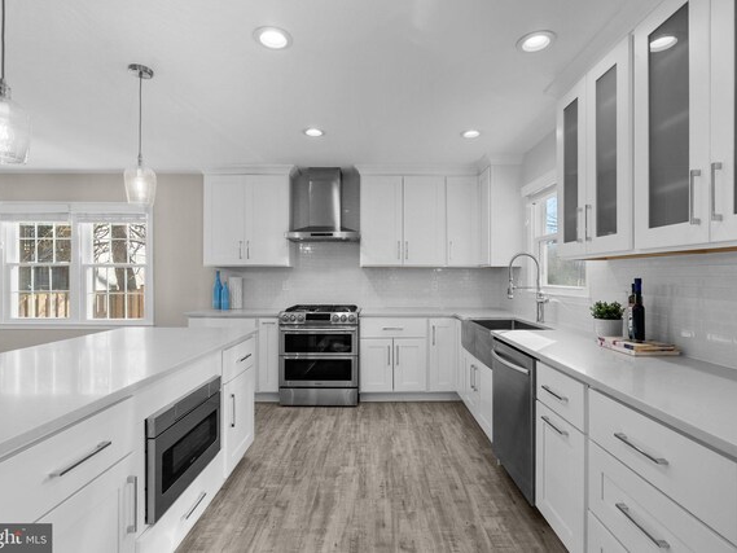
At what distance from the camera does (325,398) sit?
3928mm

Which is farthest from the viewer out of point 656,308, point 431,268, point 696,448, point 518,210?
point 431,268

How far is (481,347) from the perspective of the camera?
303 cm

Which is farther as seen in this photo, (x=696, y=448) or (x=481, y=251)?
(x=481, y=251)

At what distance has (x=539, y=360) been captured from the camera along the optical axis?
76.5 inches

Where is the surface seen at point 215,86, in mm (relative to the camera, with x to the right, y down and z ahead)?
(-925, -1155, 2452)

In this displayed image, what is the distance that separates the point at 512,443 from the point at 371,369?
1903 millimetres

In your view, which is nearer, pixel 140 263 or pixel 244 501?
pixel 244 501

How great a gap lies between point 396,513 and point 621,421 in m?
1.35

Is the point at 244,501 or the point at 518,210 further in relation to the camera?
the point at 518,210

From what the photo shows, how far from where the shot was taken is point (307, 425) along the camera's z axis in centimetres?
345

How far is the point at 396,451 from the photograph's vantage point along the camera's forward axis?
2904 millimetres

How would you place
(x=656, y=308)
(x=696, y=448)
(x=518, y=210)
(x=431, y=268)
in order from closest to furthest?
(x=696, y=448) → (x=656, y=308) → (x=518, y=210) → (x=431, y=268)

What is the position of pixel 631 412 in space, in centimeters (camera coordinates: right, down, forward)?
(82, 42, 123)

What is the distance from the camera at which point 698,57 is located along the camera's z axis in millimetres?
1297

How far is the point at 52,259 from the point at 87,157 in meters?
1.49

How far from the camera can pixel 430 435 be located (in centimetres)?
319

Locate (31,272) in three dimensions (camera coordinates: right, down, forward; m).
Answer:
(-3.89, -0.04, 4.73)

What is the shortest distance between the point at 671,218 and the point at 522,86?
1.36 meters

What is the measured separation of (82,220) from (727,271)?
5671mm

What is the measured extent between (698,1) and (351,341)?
331 cm

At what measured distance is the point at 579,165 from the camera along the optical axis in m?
2.08

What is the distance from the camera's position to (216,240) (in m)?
4.31
